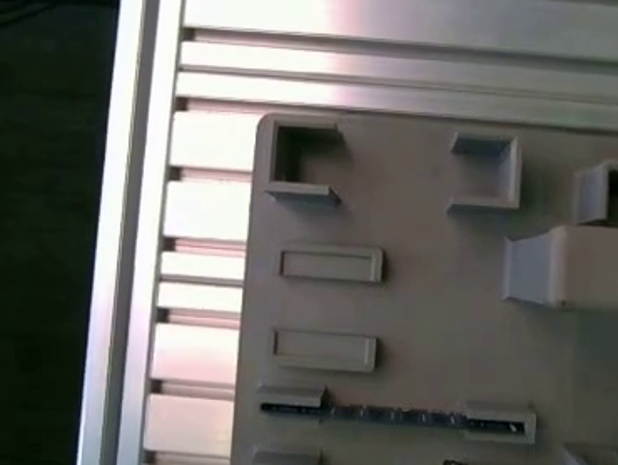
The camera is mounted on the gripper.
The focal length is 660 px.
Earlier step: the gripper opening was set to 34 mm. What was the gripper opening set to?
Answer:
34 mm
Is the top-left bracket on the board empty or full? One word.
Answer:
Empty
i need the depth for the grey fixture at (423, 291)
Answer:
It's about 35.5 centimeters away.
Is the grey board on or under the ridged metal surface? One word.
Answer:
On
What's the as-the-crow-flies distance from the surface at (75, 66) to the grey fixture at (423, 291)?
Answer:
Estimated: 106.4 centimeters.
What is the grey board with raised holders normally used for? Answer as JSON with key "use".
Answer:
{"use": "holding parts in place"}
